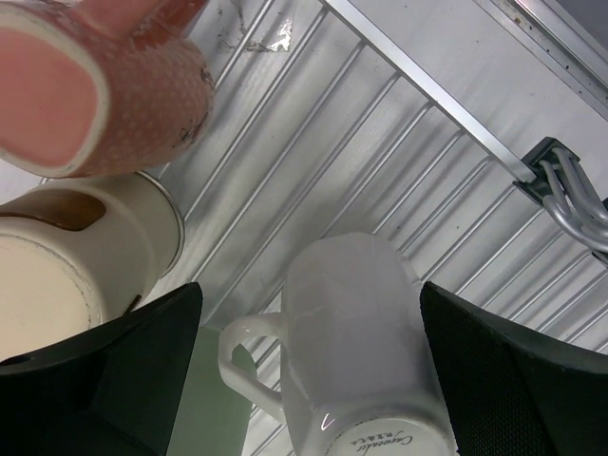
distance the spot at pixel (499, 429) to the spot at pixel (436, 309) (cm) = 4.8
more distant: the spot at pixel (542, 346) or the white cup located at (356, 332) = white cup located at (356, 332)
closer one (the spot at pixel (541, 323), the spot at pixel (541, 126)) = spot at pixel (541, 126)
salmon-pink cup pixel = (95, 85)
